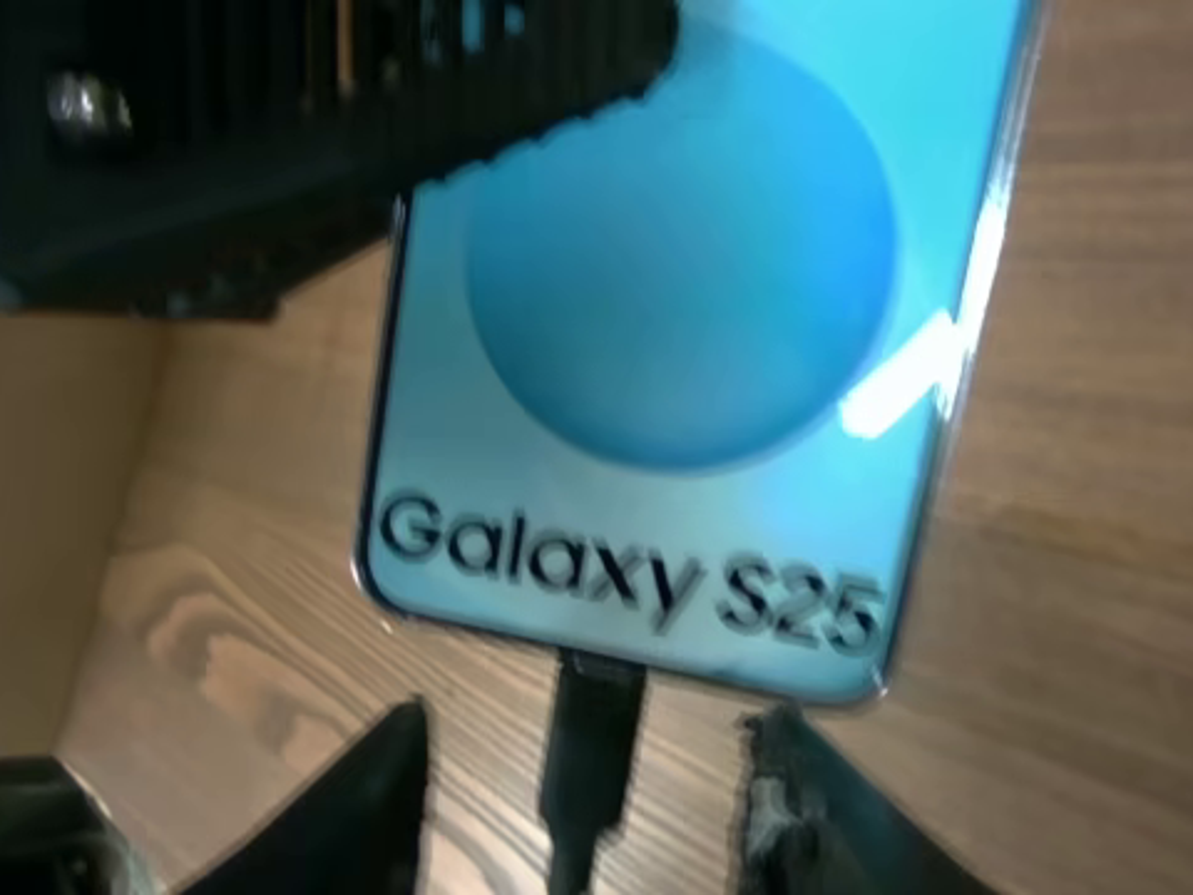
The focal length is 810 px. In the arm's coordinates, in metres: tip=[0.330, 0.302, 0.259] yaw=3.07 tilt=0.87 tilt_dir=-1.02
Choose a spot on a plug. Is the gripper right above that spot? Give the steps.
Plug: at (592, 732)
Where the gripper would land: (991, 675)
Gap right in the image: about -0.009 m
Gap up in the image: about 0.000 m
Image right, in the arm's axes = (cos(yaw), sin(yaw)) = (cos(3.07), sin(3.07)) = (-0.997, 0.072)
Image up, in the arm's axes = (-sin(yaw), cos(yaw)) = (-0.072, -0.997)
Move = gap right * image right + gap up * image up = -0.009 * (-0.997, 0.072) + 0.000 * (-0.072, -0.997) = (0.009, -0.001) m
Target = tip + move = (0.330, 0.302) + (0.009, -0.001) = (0.339, 0.301) m
Distance to move = sqrt(0.009^2 + (-0.001)^2) = 0.009 m
Lined up (within 0.02 m)? 0.009 < 0.02, so yes
